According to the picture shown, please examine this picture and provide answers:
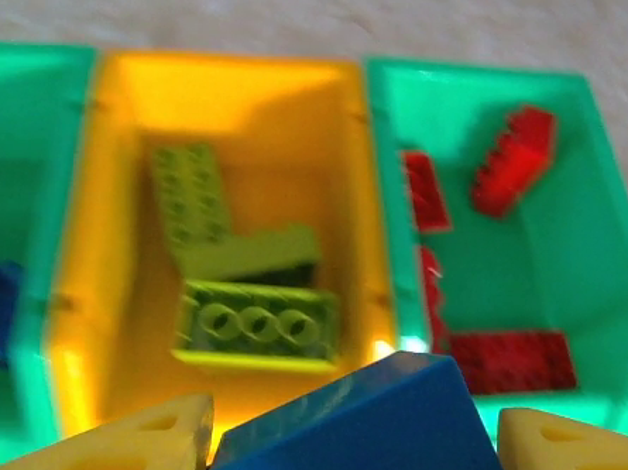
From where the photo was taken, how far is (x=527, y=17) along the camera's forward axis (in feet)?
1.353

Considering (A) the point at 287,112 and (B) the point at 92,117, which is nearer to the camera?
(B) the point at 92,117

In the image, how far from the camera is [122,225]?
250mm

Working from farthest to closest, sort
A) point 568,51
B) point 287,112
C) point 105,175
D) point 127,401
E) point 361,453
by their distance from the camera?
point 568,51, point 287,112, point 127,401, point 105,175, point 361,453

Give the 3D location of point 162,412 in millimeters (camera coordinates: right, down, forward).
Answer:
(-23, 27, 87)

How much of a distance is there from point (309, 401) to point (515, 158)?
220 millimetres

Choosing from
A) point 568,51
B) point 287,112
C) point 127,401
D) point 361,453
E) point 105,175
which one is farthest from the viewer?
point 568,51

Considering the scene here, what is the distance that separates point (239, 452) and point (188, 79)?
0.217 metres

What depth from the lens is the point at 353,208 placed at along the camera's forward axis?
0.772 ft

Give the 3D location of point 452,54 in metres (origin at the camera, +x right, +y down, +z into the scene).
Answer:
(0.098, -0.128, 0.387)

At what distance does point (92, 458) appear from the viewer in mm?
74

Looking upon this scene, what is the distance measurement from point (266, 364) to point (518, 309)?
0.491ft

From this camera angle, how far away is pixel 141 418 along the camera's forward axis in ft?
0.281

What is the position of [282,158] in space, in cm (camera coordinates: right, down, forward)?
(-1.7, -4.3, 31.9)

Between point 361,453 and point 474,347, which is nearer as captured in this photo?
point 361,453

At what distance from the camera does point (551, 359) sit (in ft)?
0.874

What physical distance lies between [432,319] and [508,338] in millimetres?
42

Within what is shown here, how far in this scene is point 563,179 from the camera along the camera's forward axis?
0.937 feet

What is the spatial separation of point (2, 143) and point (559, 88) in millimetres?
290

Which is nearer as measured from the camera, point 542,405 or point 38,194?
point 542,405

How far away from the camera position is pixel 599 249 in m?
0.256

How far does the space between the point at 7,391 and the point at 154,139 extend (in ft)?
0.451

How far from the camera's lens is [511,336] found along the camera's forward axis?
27.1 centimetres
